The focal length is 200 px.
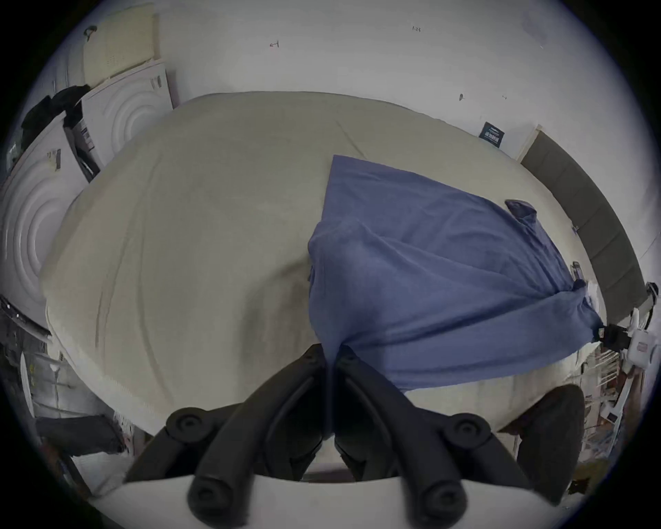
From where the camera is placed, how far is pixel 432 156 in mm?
376

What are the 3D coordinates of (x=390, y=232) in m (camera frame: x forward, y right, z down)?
(0.219, 0.069, -0.038)

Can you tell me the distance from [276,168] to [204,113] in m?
0.54

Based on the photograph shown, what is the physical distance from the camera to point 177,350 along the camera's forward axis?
0.450ft

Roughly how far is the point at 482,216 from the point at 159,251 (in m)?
0.48

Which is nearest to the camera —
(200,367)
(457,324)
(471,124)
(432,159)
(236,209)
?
(200,367)

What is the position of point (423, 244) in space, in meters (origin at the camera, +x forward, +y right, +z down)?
(0.218, 0.112, -0.026)

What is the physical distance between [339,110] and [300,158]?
37.4cm

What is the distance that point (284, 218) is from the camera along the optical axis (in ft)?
0.72

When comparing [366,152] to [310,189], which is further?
[366,152]

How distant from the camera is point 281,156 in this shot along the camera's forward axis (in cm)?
28.6

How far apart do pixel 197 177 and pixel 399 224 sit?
31.6cm

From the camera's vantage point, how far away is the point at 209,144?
12.10 inches

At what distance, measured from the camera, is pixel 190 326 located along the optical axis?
150 mm

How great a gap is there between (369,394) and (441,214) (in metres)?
0.26

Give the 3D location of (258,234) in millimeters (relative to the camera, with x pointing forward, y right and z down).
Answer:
(207, -81, -35)

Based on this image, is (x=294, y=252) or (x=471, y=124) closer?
(x=294, y=252)

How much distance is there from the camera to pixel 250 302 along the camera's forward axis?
0.17 meters

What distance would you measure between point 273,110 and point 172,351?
621 millimetres

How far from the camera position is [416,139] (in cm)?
42.3

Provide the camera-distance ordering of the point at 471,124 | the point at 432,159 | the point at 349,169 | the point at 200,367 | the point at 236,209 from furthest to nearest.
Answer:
the point at 471,124 > the point at 432,159 > the point at 349,169 > the point at 236,209 > the point at 200,367

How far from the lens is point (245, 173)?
0.26m

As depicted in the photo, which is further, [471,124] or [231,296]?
[471,124]
